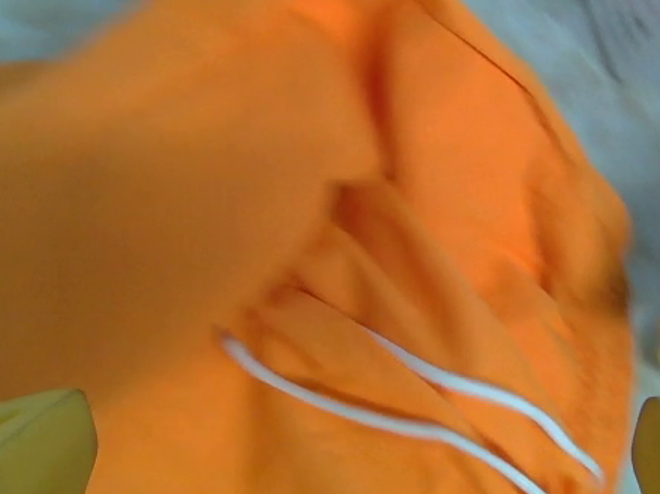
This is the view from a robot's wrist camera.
Is pixel column 195, row 51 nearer than 56 cm to the camera or not? Write 1 for yes and 0 for no.
Answer:
1
Is pixel column 80, row 77 nearer than 10 cm to the camera or not? Write 1 for yes and 0 for no.
Answer:
0
Is pixel column 355, row 189 nearer than 22 cm to the camera or not? Write 1 for yes and 0 for no.
Answer:
0
Is pixel column 148, row 391 nearer than 40 cm to the camera or not? Write 1 for yes and 0 for no.
Answer:
1
Is pixel column 445, row 451 nearer than 10 cm to the camera or not? Write 1 for yes and 0 for no.
Answer:
0
Is pixel column 95, row 349 nearer than 11 cm to the camera or not? Write 1 for yes and 0 for no.
Answer:
0
How far is pixel column 355, row 189 to pixel column 80, row 77? Use centimetres. Roughly is fine.
Answer:
12
